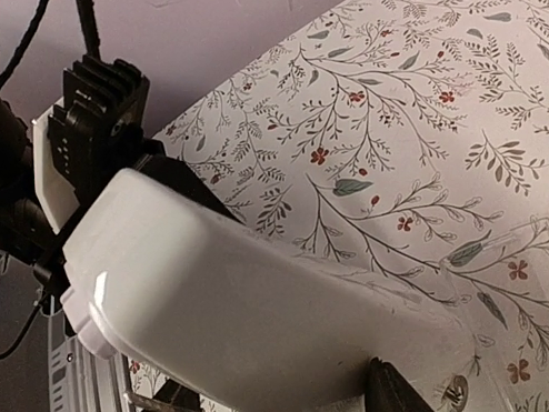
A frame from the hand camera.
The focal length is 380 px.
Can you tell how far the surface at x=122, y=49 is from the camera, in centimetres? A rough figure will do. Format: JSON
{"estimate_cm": 49}
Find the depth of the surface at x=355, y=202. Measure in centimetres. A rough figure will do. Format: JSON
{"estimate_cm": 29}
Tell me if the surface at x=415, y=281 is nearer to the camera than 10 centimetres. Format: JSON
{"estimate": false}
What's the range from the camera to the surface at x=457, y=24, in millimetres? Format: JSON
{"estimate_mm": 339}
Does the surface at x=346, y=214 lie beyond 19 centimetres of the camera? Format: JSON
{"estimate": true}
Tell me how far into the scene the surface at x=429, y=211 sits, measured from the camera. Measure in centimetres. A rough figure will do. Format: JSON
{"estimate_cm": 25}
